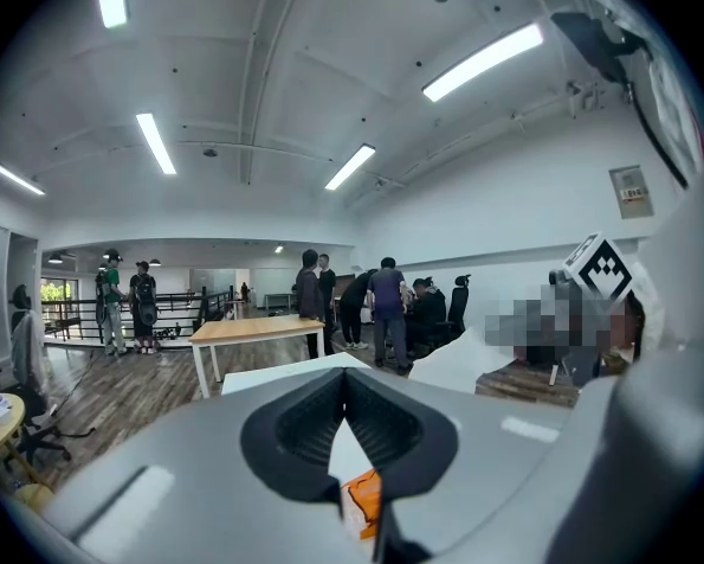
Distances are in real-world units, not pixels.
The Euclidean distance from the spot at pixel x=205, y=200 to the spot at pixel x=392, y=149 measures 3.2m.
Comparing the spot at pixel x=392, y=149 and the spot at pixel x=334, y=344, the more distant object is the spot at pixel x=334, y=344.
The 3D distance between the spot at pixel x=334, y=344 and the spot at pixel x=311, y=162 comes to 3.1m.
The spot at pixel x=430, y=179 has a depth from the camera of 2.5m.
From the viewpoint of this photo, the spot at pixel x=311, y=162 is 2.6m away.
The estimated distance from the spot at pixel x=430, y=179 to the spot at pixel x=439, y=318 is 2.2m.
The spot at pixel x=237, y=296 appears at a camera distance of 4.1m.
